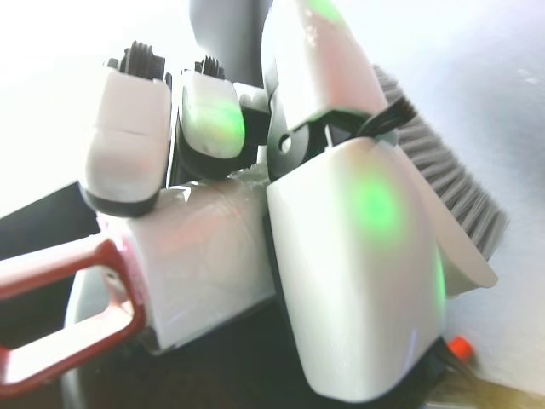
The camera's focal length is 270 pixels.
The camera's distance to the surface at (503, 270) comes out to 23.4 cm.
Relative to the camera, the surface at (511, 227) sits at a depth of 20.8 cm.
In the real scene, the surface at (503, 270) and the surface at (511, 227) are separated by 5.0 cm, point to point.
